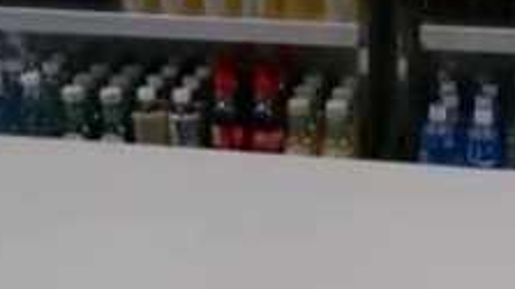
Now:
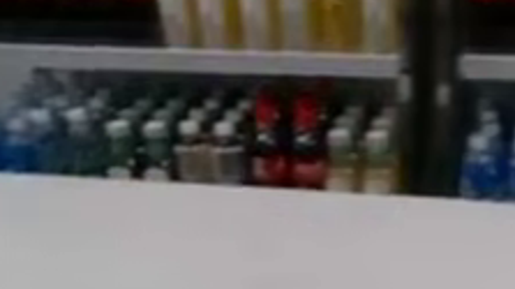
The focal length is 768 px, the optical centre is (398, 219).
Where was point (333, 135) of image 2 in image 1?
[293, 104]
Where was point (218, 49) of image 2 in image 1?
[175, 14]
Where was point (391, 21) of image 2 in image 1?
out of view
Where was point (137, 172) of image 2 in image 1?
[91, 136]
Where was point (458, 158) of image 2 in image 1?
[418, 129]
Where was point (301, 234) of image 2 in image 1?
[252, 197]
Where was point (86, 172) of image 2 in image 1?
[40, 138]
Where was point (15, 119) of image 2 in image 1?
out of view
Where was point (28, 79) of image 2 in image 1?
out of view
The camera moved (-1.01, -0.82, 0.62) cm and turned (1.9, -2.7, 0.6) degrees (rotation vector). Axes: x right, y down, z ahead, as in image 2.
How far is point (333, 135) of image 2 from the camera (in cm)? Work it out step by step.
Match in image 1: (293, 104)
Lens distortion: small
Without the rotation = (293, 104) rotated by (-1.9, 2.7, -0.6) degrees = (329, 131)
Shift in x = 329 − 333 = -4 px, too small to triangulate
Depth by eye ≈ 140.7 cm
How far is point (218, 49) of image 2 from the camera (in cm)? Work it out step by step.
Match in image 1: (175, 14)
Lens distortion: small
Without the rotation = (175, 14) rotated by (-1.9, 2.7, -0.6) degrees = (213, 46)
Shift in x = 213 − 218 = -5 px, too small to triangulate
Depth by eye ≈ 137.4 cm
